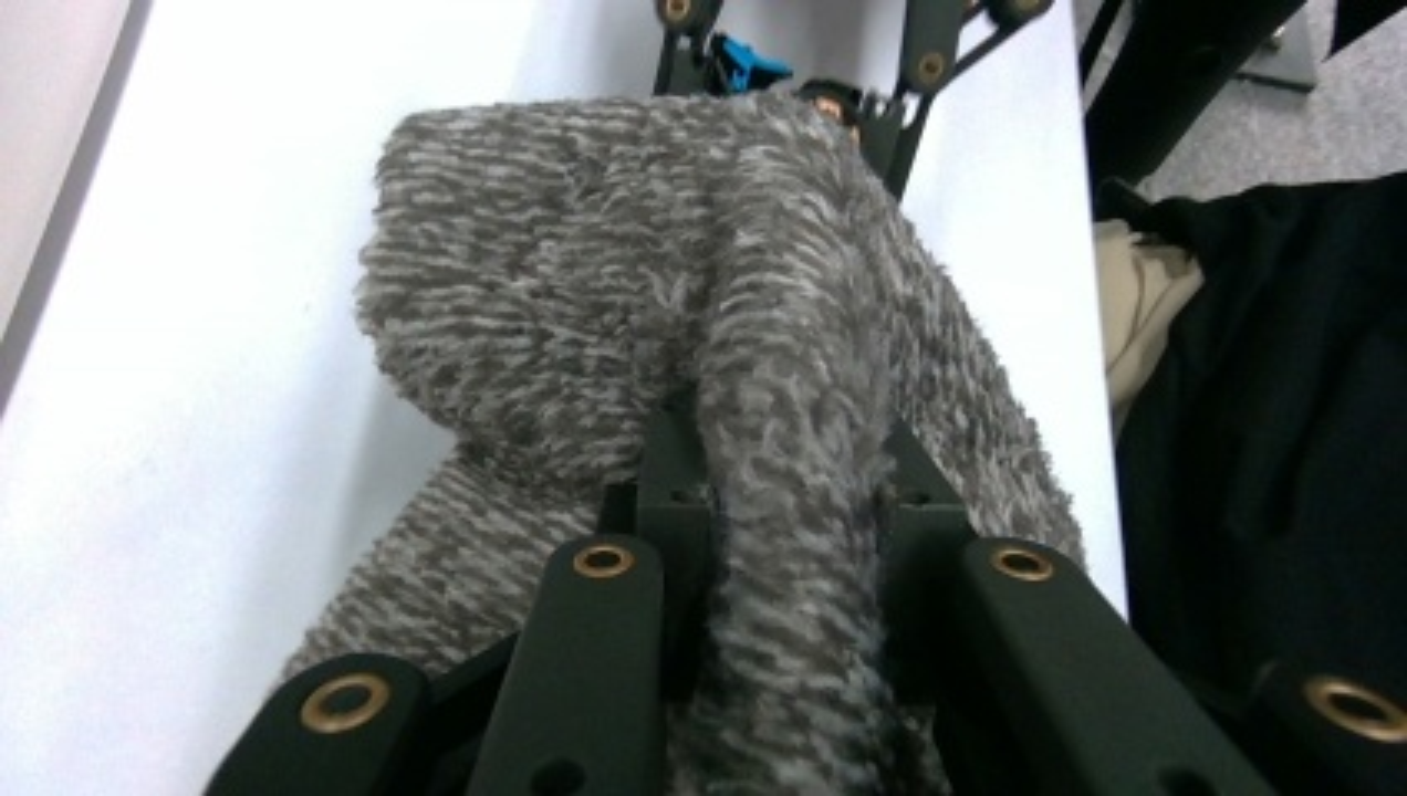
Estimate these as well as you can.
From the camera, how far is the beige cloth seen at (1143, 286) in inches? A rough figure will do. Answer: 13
